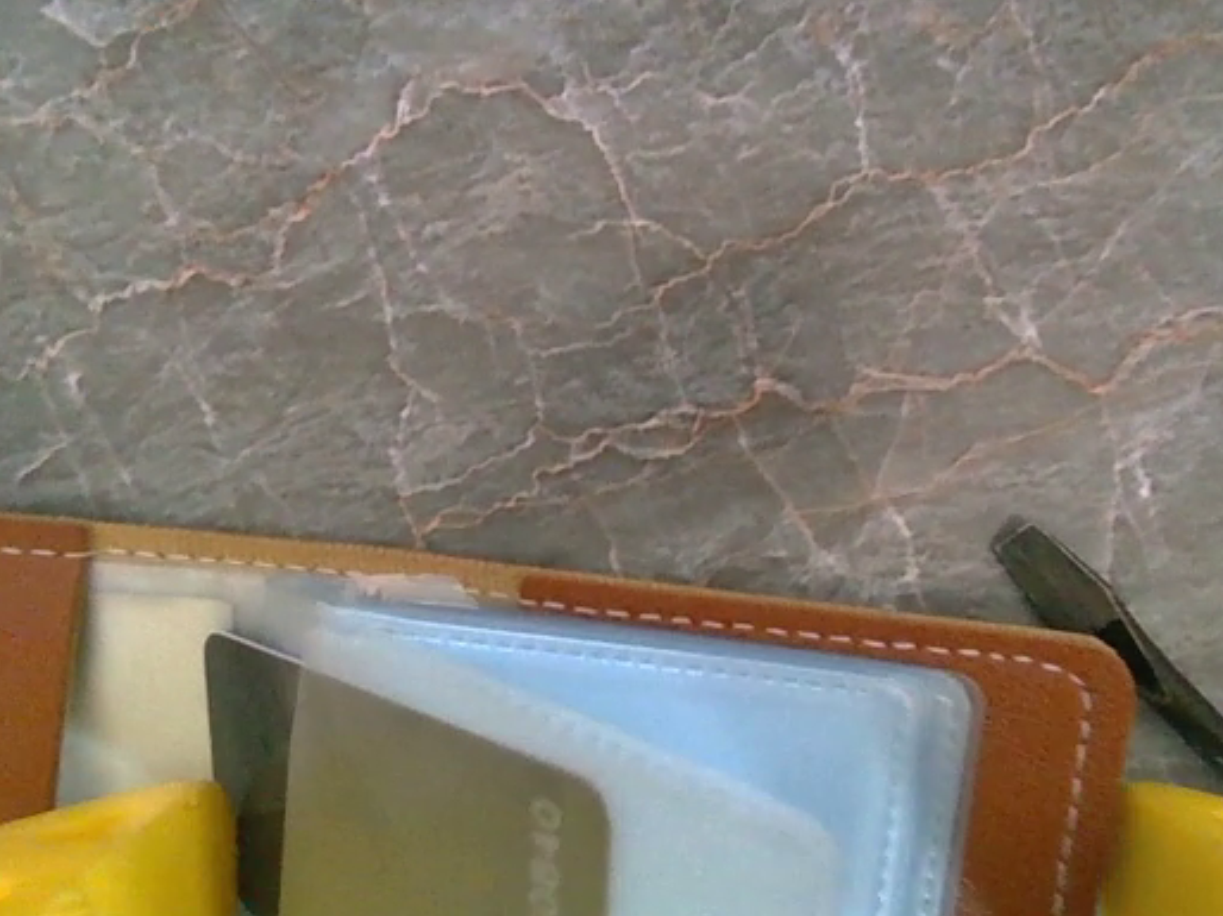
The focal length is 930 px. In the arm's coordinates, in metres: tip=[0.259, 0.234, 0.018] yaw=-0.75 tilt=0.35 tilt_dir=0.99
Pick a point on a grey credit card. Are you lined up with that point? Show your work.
Grey credit card: at (434, 862)
Going straight down, the gripper lands at: (672, 829)
Gap right in the picture ≈ -0.020 m
Gap up in the picture ≈ 0.005 m (measured parallel to the ground, though from here the point appears below the landing spot)
Picture right, in the arm's axes = (cos(yaw), sin(yaw)) = (cos(-0.75), sin(-0.75)) = (0.732, -0.682)
Picture up, in the arm's axes = (-sin(yaw), cos(yaw)) = (0.682, 0.732)
Move = gap right * picture right + gap up * picture up = -0.020 * (0.732, -0.682) + 0.005 * (0.682, 0.732) = (-0.011, 0.017) m
New position = tip + move = (0.259, 0.234) + (-0.011, 0.017) = (0.248, 0.251) m
Distance to move = sqrt((-0.011)^2 + 0.017^2) = 0.02025 m
Lined up (within 0.02 m)? 0.02025 >= 0.02, so no
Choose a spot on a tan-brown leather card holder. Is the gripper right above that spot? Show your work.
Tan-brown leather card holder: at (1057, 691)
Going straight down, the gripper lands at: (672, 829)
Gap right in the picture ≈ 0.035 m
Gap up in the picture ≈ 0.017 m
Picture right, in the arm's axes = (cos(yaw), sin(yaw)) = (cos(-0.75), sin(-0.75)) = (0.732, -0.682)
Picture up, in the arm's axes = (-sin(yaw), cos(yaw)) = (0.682, 0.732)
Move = gap right * picture right + gap up * picture up = 0.035 * (0.732, -0.682) + 0.017 * (0.682, 0.732) = (0.037, -0.011) m
New position = tip + move = (0.259, 0.234) + (0.037, -0.011) = (0.296, 0.223) m
Distance to move = sqrt(0.037^2 + (-0.011)^2) = 0.039 m
Lined up (within 0.02 m)? 0.039 >= 0.02, so no
